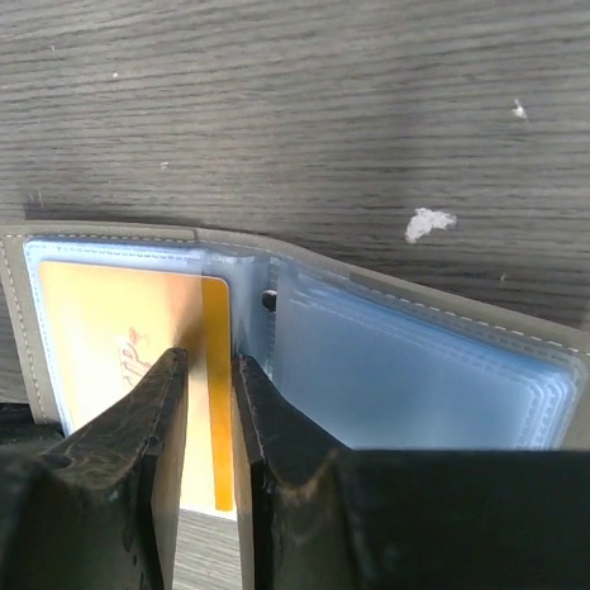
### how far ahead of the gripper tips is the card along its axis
1.0 cm

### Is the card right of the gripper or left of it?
left

